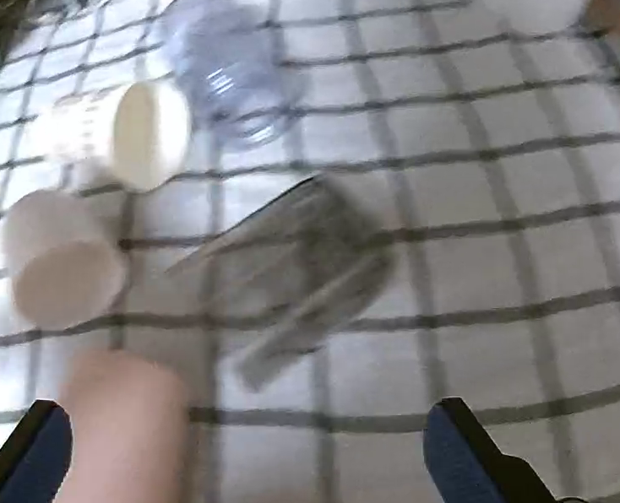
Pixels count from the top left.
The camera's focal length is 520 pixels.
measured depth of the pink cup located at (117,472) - 0.20m
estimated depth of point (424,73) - 0.35m
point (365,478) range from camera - 0.23m
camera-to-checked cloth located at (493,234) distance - 0.28m
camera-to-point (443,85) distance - 0.35m
